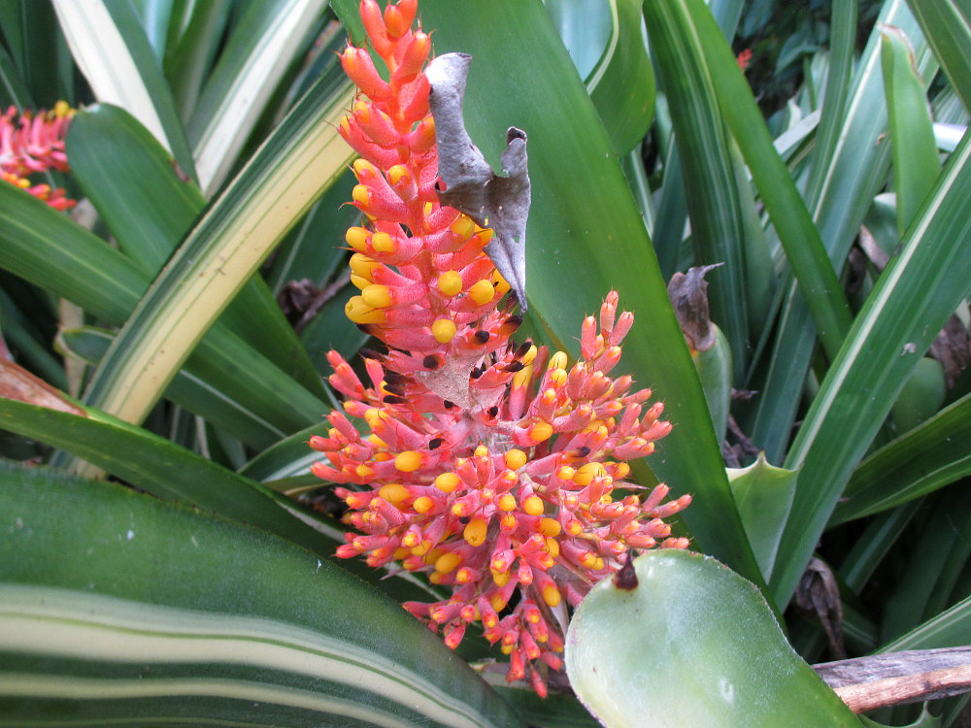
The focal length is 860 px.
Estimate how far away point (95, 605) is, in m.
0.318
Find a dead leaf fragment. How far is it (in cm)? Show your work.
Pixel: (478, 172)
Edge pixels: (437, 57), (524, 310)
Apparent span = sqrt((524 - 437)**2 + (310 - 57)**2) = 268 px
Real span ~ 10.0 cm
Distance = focal length * real span / apparent span = 860 * 10.0 / 268 = 32.1 cm
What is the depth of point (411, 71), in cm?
33.7
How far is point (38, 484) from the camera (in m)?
0.312
